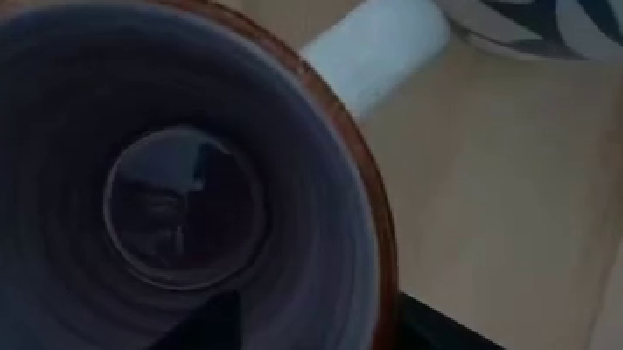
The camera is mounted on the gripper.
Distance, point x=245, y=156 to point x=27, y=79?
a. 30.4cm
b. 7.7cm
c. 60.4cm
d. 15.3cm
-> b.
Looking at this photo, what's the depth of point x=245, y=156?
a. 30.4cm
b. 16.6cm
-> b.
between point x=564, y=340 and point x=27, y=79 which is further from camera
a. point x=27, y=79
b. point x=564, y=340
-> b.
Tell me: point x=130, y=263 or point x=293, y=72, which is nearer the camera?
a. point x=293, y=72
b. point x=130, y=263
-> a.
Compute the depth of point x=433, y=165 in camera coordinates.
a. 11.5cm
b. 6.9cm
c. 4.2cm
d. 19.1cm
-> d.
